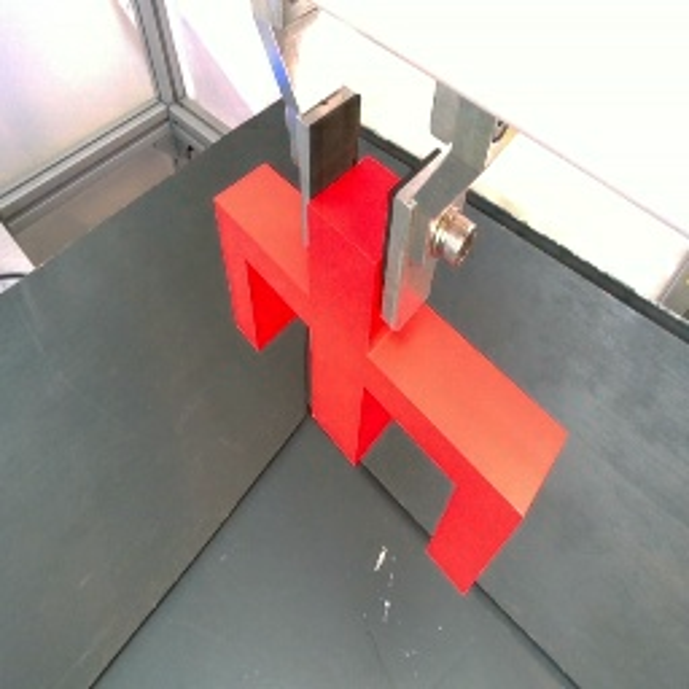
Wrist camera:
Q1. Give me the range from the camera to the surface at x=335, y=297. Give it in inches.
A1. 6.1 inches

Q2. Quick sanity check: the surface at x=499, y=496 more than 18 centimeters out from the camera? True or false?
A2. false

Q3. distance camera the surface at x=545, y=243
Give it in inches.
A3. 14.2 inches

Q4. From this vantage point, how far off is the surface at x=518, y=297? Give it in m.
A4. 0.335 meters

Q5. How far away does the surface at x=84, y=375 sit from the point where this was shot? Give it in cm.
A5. 30.9 centimeters

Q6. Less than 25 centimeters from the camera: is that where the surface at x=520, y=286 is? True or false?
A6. false

